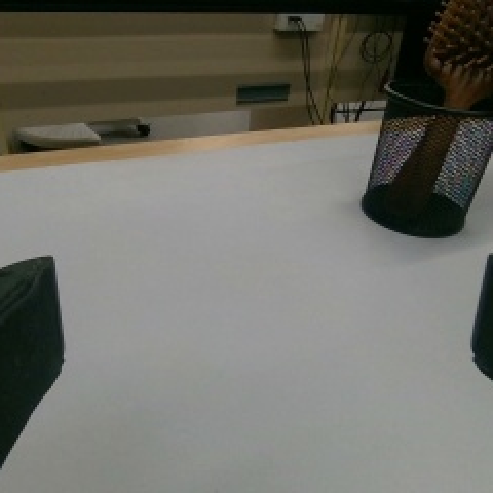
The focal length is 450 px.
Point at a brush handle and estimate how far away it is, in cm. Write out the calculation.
Pixel: (409, 192)
Edges: (400, 214), (439, 117)
Size in the image = √((439 − 400)² + (214 − 117)²) = 105 px
Real size ≈ 7.5 cm
Distance from the camera = focal length × real size ÷ size in the image = 450 × 7.5 ÷ 105 = 32.1 cm
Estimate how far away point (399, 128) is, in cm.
31.9
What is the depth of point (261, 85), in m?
1.59
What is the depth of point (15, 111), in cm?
133.0
